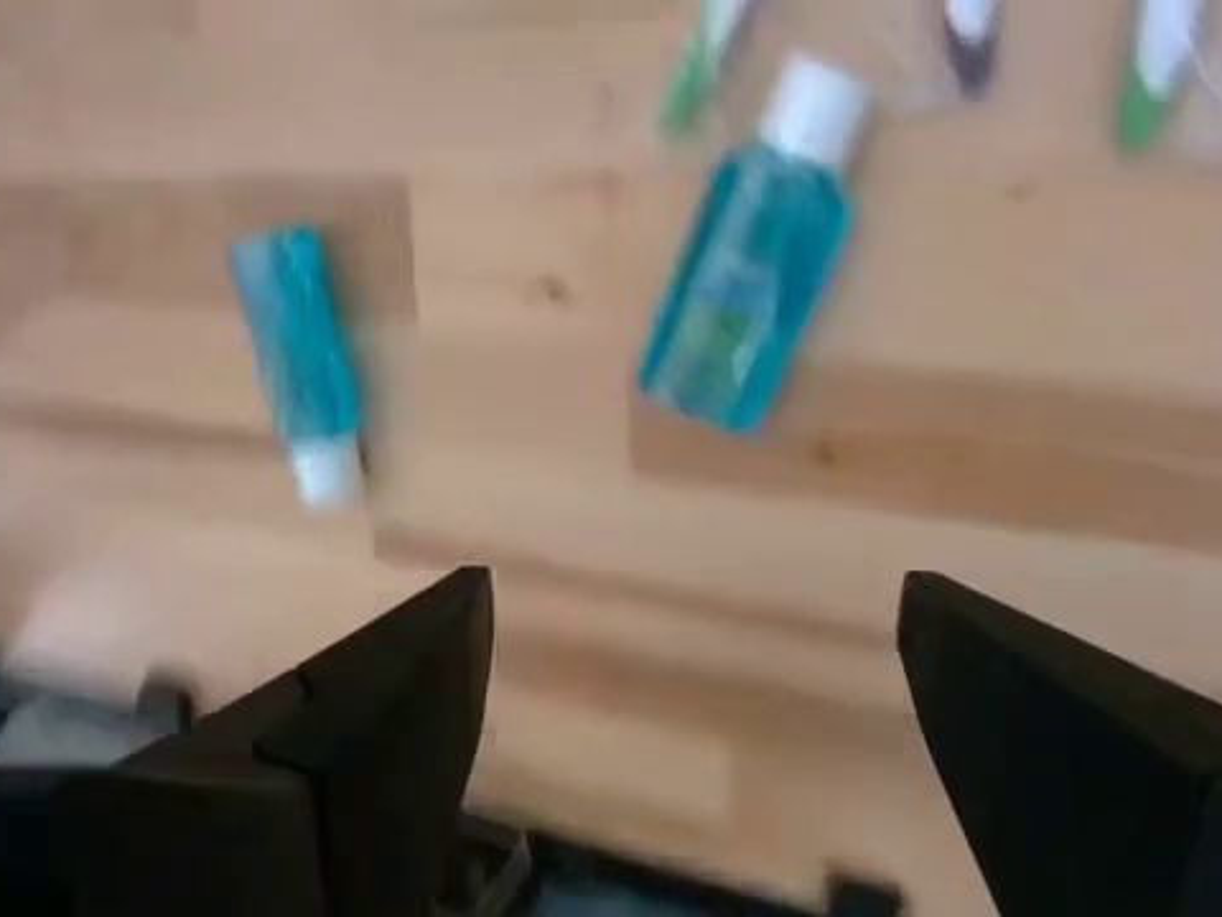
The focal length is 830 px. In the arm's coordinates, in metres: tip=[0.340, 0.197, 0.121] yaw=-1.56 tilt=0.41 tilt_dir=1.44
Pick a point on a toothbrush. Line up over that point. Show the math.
Toothbrush: pixel (1154, 90)
Going straight down, the gripper lands at: (851, 400)
Gap right in the picture ≈ 0.058 m
Gap up in the picture ≈ 0.074 m
Picture right, in the arm's axes = (cos(yaw), sin(yaw)) = (cos(-1.56), sin(-1.56)) = (0.011, -1.000)
Picture up, in the arm's axes = (-sin(yaw), cos(yaw)) = (1.000, 0.011)
Move = gap right · picture right + gap up · picture up = 0.058 · (0.011, -1.000) + 0.074 · (1.000, 0.011) = (0.075, -0.057) m
Goal = tip + move = (0.340, 0.197) + (0.075, -0.057) = (0.415, 0.140) m
Distance to move = √(0.075² + (-0.057)²) = 0.094 m
Lined up before the move (within 0.02 m)? 0.094 ≥ 0.02, so no
